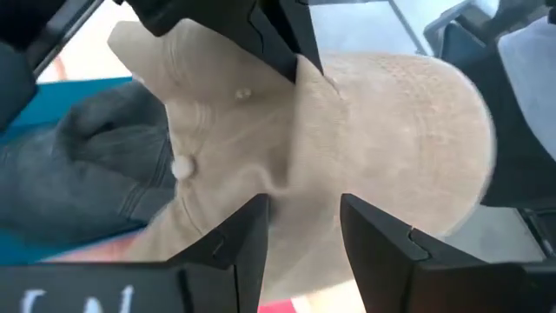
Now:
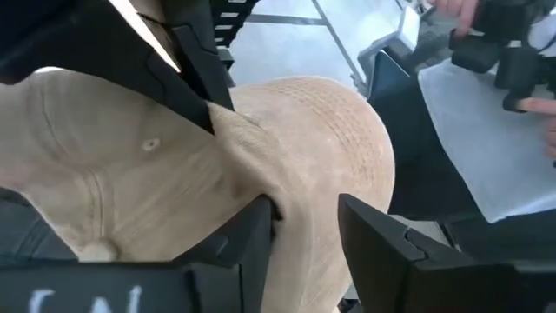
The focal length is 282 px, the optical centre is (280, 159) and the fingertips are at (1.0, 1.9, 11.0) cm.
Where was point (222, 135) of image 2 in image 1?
[300, 88]
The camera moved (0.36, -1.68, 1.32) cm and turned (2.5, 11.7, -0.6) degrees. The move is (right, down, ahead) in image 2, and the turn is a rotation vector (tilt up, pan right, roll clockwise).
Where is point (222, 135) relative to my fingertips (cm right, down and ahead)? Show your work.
In image 1: (300, 88)
Lens distortion: small
Without the rotation = (300, 88) rotated by (-2.5, -11.7, 0.6) degrees = (243, 101)
Disparity in y = 101 - 135 = -34 px
Pixels from centre = 101 - 159 = -58 px
Depth = (focal length · move down - pixels from centre · move ahead) / disparity = (282 · (-1.68) - (-58) · 1.32) / (-34) = (-473.76 - (-76.56)) / (-34) = -397.2 / (-34) = 11.7 cm
Right of the camera = (x - centre x) · depth / focal length = (222 - 280) · 11.7 / 282 = -2.4 cm
Down from the camera = (y - centre y) · depth / focal length = (135 - 159) · 11.7 / 282 = -1.0 cm
From the fingertips = (right, down, depth) - fingertips = (-2.4, -1.0, 11.7) - (1.0, 1.9, 11.0) = (-3.4, -2.9, 0.7) cm
Would closing now pinch that exact spot? no
